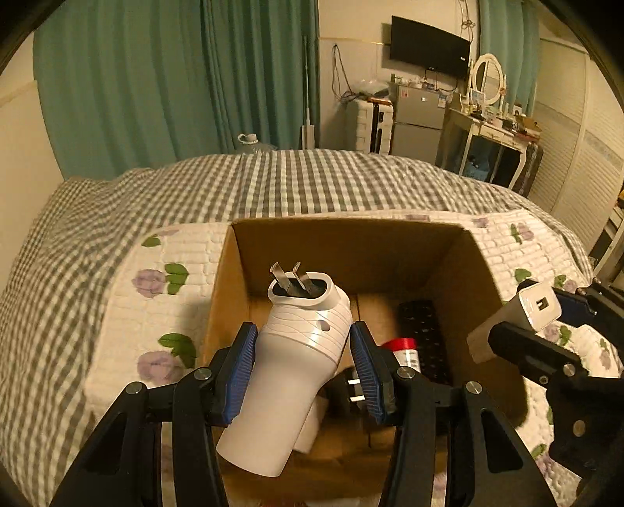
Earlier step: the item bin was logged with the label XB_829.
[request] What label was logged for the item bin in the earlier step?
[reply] The item bin was logged with the label XB_829.
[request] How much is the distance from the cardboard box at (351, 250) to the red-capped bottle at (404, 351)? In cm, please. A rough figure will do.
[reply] Somewhere around 10cm.
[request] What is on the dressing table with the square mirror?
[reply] The mirror is oval, not square.
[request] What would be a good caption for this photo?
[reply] Gripper holding a white plug-in device over a box
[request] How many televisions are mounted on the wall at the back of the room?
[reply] There is one television on the wall.
